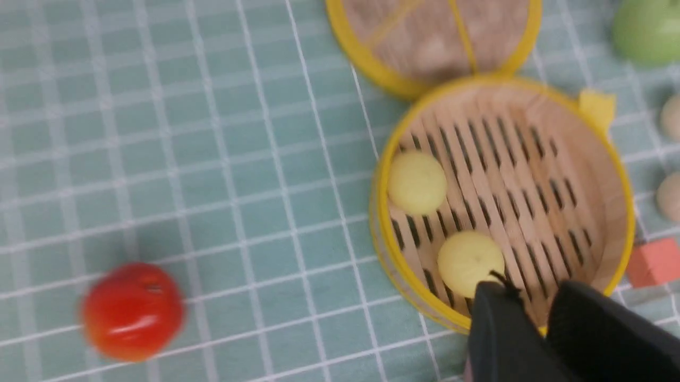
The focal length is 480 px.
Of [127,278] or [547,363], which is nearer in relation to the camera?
[547,363]

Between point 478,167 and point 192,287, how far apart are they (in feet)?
0.94

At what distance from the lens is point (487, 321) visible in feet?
0.31

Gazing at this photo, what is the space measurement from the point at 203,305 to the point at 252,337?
5.3cm

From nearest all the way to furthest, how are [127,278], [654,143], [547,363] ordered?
1. [547,363]
2. [127,278]
3. [654,143]

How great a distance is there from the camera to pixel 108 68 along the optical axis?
482mm

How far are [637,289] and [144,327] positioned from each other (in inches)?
17.40

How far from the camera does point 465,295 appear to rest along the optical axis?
15.53 inches

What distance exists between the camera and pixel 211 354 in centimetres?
42.3

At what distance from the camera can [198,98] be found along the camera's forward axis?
0.48 m

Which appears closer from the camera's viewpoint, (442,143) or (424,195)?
(424,195)

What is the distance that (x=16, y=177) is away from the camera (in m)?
0.45

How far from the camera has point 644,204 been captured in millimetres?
492

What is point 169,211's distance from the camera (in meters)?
0.45

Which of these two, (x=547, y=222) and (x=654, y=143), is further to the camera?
(x=654, y=143)

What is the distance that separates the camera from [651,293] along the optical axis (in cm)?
46.6

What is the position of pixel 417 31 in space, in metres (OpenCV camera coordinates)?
(0.075, -0.168, 0.486)

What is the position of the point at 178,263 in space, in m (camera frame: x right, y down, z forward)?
(-0.151, 0.061, 0.440)

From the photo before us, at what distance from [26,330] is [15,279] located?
0.153 feet

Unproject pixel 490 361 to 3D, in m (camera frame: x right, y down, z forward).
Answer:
(0.025, 0.029, 0.084)

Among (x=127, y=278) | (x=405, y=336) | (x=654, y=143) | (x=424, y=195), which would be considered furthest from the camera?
(x=654, y=143)

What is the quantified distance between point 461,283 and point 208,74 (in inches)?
12.57

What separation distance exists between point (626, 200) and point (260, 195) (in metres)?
0.33
